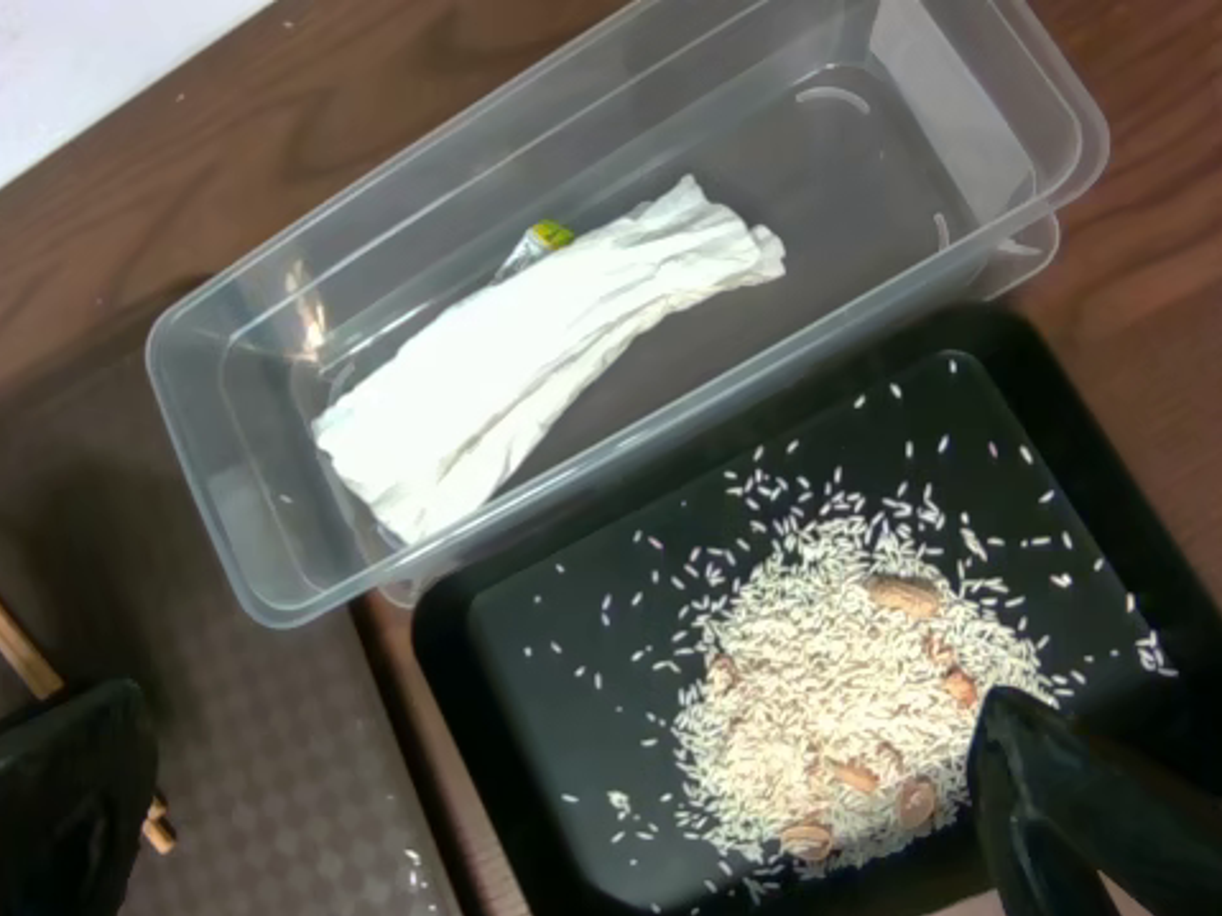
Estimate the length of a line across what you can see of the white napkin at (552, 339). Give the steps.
True size ≈ 19.5 cm
Edges: (354, 491), (725, 207)
Size in pixels = √((725 - 354)² + (491 - 207)²) = 467 px
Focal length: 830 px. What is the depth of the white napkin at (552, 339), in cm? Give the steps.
Depth = focal length × true size / size in pixels = 830 × 19.5 / 467 = 34.7 cm
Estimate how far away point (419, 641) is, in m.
0.353
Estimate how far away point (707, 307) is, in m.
0.356
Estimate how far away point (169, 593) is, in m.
0.419
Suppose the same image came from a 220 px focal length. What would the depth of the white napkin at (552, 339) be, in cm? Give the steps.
Depth = focal length × true size / size in pixels = 220 × 19.5 / 467 = 9.2 cm
